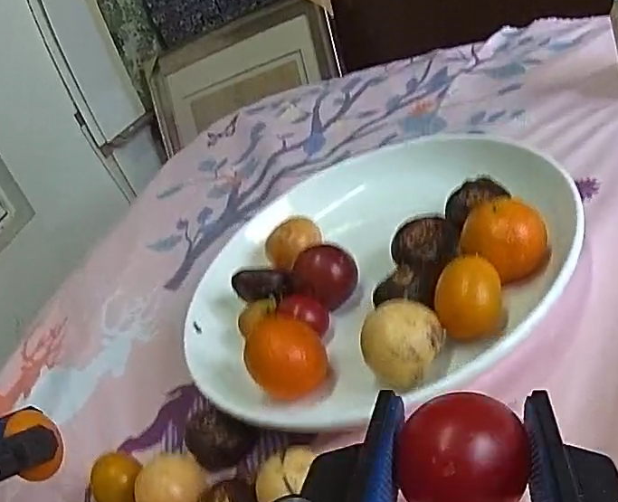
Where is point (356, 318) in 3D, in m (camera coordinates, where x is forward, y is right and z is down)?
(0.336, 0.029, 0.041)

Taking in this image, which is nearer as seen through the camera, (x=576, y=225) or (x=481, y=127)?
(x=576, y=225)

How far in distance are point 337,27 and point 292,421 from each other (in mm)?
1246

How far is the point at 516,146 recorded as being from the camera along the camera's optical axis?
35.6 centimetres

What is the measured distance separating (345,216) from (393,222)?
0.04 metres

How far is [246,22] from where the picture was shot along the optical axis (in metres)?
1.40

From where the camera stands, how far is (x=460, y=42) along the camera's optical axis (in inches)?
47.39

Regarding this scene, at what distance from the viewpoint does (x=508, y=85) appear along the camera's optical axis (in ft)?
1.70

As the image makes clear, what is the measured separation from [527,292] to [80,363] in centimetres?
38.4

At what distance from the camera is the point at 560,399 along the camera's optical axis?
230 millimetres

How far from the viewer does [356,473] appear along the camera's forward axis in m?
0.09

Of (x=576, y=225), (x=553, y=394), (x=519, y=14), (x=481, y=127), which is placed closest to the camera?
(x=553, y=394)

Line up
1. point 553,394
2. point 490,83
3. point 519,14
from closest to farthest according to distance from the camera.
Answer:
point 553,394 < point 490,83 < point 519,14

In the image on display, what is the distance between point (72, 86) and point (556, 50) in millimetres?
1398

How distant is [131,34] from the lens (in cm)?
165.2

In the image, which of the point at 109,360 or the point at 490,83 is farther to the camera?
the point at 490,83

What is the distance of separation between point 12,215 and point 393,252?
142.0cm

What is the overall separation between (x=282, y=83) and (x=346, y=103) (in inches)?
31.49

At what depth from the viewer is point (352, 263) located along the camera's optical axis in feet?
1.12

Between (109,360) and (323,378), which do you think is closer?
(323,378)

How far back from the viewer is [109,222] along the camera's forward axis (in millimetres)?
1609

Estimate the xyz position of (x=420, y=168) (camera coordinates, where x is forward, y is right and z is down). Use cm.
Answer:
(41.5, 8.3, -6.3)

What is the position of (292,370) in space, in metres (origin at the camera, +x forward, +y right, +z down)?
(0.281, -0.010, 0.060)
